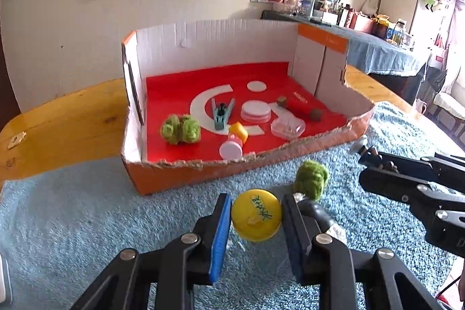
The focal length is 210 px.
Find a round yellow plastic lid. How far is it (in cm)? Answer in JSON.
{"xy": [256, 219], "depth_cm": 10.9}
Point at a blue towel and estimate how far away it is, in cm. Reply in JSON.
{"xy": [85, 217], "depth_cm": 13.6}
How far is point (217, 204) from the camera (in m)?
0.108
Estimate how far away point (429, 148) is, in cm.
27.0
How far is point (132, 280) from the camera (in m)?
0.052
